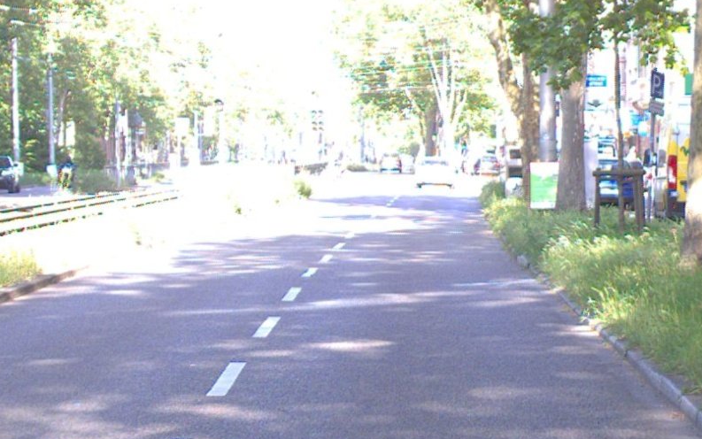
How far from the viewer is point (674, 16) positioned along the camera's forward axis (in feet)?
136

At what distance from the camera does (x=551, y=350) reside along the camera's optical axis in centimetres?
2312

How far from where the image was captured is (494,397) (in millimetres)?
18834

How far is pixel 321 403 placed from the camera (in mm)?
18317

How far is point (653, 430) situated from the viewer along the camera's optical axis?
16.8 metres

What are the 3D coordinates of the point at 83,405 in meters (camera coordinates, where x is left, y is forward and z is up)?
(1.60, 18.19, -1.11)

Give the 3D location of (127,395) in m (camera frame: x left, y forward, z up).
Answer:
(1.39, 18.89, -1.08)

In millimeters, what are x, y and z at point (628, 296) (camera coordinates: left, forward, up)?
(-2451, 26672, -668)

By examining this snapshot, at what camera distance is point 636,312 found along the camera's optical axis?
998 inches

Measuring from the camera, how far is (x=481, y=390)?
1919 cm

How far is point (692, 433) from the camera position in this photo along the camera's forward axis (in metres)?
16.7

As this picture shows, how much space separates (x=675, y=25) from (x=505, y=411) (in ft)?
78.4

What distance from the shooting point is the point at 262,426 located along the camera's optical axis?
16890 millimetres
